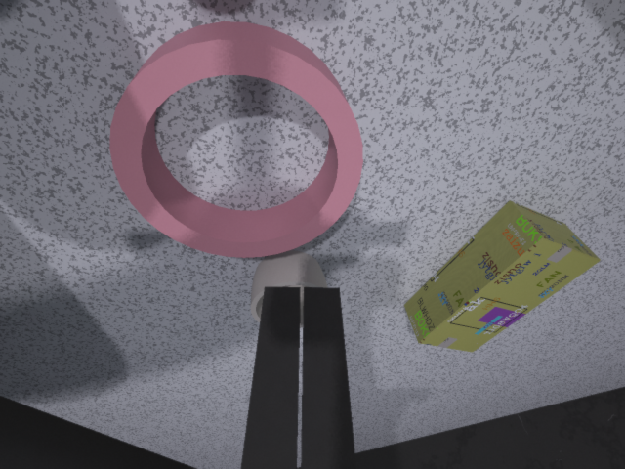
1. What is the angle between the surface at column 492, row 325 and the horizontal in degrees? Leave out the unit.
0
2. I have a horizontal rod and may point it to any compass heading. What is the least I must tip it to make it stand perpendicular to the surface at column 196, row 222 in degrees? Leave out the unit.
0
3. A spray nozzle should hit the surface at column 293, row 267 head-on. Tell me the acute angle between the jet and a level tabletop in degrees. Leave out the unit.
4
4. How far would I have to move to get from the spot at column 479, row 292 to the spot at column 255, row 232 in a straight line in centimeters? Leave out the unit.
13
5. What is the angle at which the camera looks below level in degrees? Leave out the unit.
47
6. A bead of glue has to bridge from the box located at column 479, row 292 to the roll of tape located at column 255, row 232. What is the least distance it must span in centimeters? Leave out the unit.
10
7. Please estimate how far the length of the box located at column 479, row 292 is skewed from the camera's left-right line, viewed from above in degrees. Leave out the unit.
64
